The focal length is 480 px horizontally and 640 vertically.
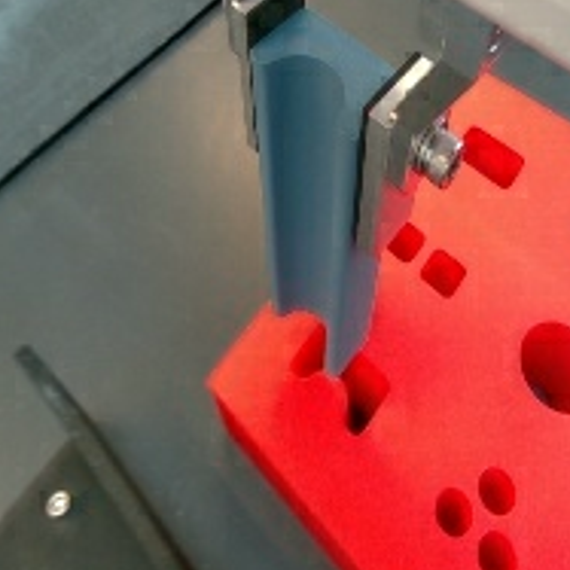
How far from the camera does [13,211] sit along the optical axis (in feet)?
1.151

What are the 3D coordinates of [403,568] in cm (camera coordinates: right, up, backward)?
(4.7, -8.4, -18.7)

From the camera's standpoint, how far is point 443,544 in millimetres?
189

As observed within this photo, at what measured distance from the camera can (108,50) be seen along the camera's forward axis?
0.388m

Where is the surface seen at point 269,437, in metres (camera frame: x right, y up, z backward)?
(-0.007, -0.051, -0.213)

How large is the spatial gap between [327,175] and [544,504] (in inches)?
5.46

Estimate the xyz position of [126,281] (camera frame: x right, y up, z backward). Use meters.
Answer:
(-0.104, 0.002, -0.316)

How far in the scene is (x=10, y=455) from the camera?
0.274m

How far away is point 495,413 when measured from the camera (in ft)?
0.685

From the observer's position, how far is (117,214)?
13.38 inches

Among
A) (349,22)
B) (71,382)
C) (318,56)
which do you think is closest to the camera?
(318,56)

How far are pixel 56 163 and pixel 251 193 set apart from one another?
15.6 cm

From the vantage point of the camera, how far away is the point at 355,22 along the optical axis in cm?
40.5

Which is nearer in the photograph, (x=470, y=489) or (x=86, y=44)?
(x=470, y=489)

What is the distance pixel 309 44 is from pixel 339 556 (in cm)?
16.3

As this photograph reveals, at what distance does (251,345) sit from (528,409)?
0.128 metres

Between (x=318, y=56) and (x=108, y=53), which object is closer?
(x=318, y=56)

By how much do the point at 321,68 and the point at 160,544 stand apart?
14.8 cm

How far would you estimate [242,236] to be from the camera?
0.323m

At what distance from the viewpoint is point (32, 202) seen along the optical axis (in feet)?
1.158

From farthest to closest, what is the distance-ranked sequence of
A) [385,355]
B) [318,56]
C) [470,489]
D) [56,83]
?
[56,83], [385,355], [470,489], [318,56]

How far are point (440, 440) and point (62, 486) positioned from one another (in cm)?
19.5

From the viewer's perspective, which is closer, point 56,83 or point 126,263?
point 126,263
